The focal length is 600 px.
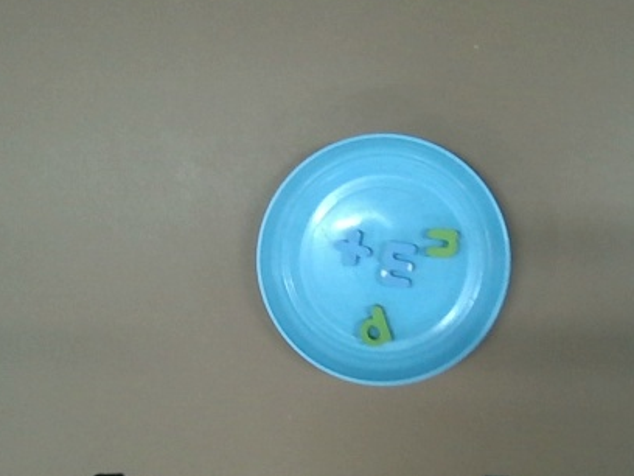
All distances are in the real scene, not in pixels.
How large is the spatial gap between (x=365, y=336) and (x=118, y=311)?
0.220 meters

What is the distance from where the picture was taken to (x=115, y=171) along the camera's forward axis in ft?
1.735

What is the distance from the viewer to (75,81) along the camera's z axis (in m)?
0.530

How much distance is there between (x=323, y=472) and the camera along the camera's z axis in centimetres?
51.8

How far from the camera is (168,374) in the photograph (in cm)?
53.3

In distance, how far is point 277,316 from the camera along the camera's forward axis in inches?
19.37

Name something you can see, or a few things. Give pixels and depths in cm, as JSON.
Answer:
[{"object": "blue plate", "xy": [308, 206], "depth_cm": 49.7}]

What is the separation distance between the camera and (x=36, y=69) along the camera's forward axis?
1.752 ft

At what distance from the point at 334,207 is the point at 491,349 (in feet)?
0.577

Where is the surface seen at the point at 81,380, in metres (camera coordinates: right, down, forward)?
(-0.213, 0.129, 0.544)

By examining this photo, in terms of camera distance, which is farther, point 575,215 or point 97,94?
point 97,94

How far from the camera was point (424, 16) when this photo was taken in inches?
19.19

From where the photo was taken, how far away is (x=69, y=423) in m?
0.548

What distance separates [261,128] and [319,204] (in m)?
0.080

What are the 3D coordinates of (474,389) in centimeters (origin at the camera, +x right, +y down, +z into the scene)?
(13.3, 12.8, 49.6)

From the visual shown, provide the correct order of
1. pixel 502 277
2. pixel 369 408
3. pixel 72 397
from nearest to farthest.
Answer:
pixel 502 277, pixel 369 408, pixel 72 397

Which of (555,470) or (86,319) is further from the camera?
(86,319)

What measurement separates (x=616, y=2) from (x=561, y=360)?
0.934 feet
